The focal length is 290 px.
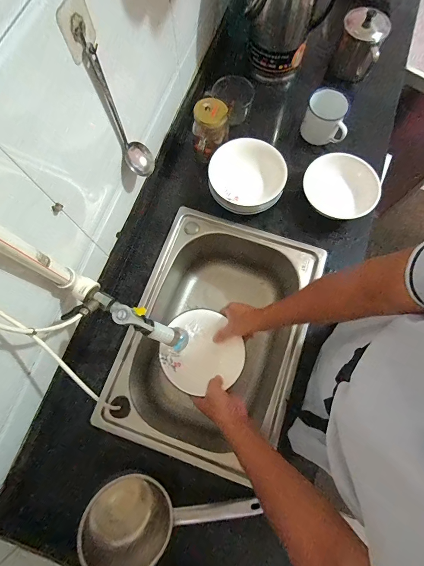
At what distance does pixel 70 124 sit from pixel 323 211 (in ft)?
1.970

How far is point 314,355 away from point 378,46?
0.746 meters

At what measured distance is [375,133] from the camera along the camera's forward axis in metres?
0.940

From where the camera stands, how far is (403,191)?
3.679ft

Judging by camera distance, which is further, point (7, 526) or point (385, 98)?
point (385, 98)

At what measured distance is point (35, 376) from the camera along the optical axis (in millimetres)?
521

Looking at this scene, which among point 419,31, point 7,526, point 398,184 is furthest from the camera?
point 419,31

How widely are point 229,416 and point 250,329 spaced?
0.545ft

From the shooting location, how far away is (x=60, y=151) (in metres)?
0.680

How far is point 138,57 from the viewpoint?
59.4 cm

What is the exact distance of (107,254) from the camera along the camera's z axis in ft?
2.009

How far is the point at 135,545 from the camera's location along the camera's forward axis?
1.515 feet

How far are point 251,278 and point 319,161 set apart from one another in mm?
328

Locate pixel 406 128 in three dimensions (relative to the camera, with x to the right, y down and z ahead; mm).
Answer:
(603, -480, 910)

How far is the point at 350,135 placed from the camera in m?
0.966

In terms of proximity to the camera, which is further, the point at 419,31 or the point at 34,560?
the point at 419,31

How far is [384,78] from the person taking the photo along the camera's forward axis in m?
0.828

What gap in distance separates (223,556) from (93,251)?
0.645 metres

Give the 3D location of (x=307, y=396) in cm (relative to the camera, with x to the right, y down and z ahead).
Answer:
(18.4, 21.8, 56.4)

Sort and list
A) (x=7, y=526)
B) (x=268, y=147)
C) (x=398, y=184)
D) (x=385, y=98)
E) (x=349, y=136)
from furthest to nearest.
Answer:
(x=398, y=184)
(x=349, y=136)
(x=385, y=98)
(x=268, y=147)
(x=7, y=526)

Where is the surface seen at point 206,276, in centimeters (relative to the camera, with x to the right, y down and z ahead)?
(-1.6, -1.8, 82.3)

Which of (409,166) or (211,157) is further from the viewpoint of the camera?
(409,166)

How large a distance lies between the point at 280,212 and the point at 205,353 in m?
0.371
